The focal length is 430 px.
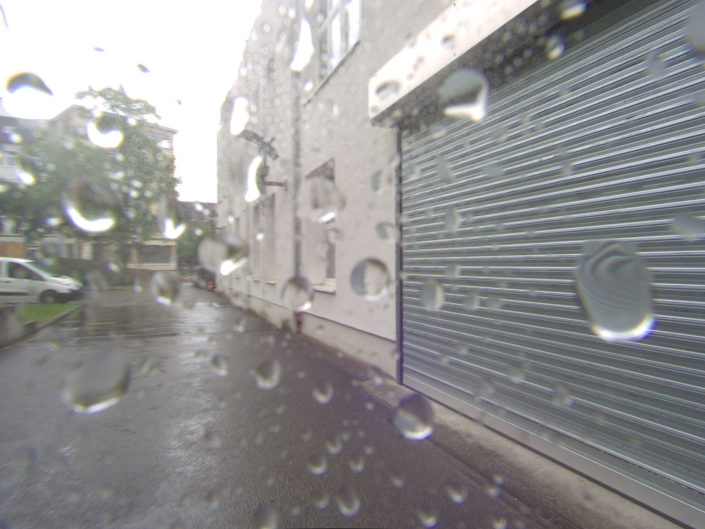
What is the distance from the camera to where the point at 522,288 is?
3713 mm

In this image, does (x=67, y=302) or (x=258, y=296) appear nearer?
(x=258, y=296)

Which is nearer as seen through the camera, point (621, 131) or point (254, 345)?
point (621, 131)

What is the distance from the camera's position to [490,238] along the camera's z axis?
4047 mm

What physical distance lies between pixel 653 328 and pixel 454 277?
2.00 metres

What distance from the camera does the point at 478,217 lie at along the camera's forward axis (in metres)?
4.17

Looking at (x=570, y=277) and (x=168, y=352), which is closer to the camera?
(x=570, y=277)

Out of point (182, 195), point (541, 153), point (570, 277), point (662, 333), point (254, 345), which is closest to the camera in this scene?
point (662, 333)

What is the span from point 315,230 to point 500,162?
229 inches

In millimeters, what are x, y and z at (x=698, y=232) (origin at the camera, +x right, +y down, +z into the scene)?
(1947, -169, 2526)

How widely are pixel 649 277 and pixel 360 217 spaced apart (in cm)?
433

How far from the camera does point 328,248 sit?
367 inches

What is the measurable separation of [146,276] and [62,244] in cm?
1770

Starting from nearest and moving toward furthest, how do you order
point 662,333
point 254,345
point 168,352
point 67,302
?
point 662,333, point 168,352, point 254,345, point 67,302

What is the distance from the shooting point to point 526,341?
12.0 ft

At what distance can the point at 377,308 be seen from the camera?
614cm

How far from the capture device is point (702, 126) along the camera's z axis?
248 cm

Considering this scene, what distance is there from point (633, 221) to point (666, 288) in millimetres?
451

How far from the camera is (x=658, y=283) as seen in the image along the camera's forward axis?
2706 millimetres

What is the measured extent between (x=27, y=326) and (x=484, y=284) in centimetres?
1028

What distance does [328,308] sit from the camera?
7942 mm

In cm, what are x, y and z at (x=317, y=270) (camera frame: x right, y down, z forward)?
(-75, 13, 934)

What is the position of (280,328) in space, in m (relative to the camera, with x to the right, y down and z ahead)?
(-1.80, 1.53, 10.63)
